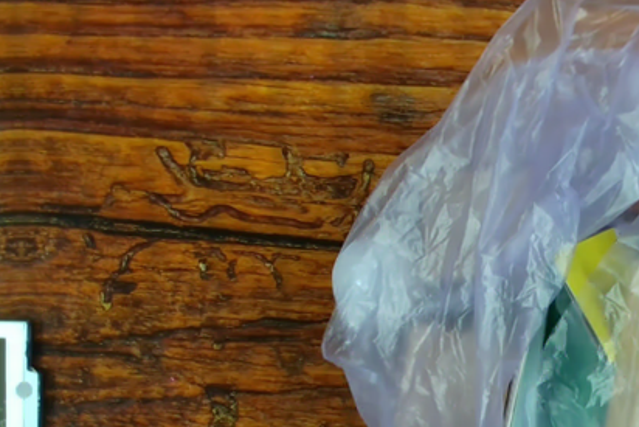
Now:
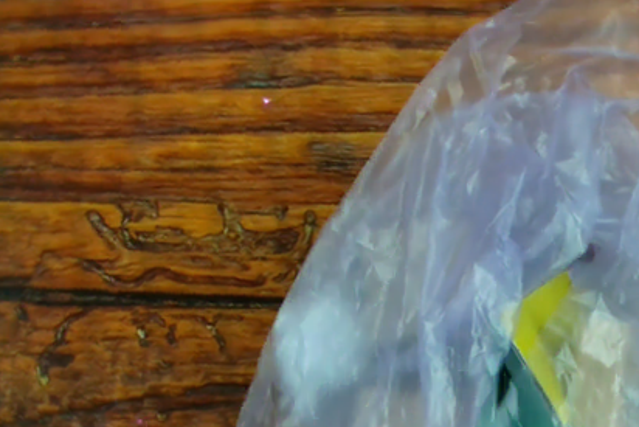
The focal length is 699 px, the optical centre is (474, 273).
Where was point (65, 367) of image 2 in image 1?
[128, 294]
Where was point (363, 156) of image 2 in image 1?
[423, 109]
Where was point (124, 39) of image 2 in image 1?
out of view
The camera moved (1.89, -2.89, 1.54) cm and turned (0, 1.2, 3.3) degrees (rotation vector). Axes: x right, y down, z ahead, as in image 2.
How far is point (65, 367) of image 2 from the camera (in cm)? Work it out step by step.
Match in image 1: (128, 294)
Lens distortion: small
Corrected for the turn = (128, 294) rotated by (0, -1.2, -3.3) degrees = (111, 315)
Shift in y = 315 - 367 = -52 px
Pixels from centre = 315 - 273 = 42 px
Depth = (focal length * move down - pixels from centre * move ahead) / shift = (699 * (-2.89) - 42 * 1.54) / (-52) = (-2020.11 - 64.68) / (-52) = -2084.79 / (-52) = 40.1 cm
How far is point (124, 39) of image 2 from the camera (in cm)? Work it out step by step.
Match in image 1: out of view, so can't triangulate
Estimated depth: about 40.5 cm
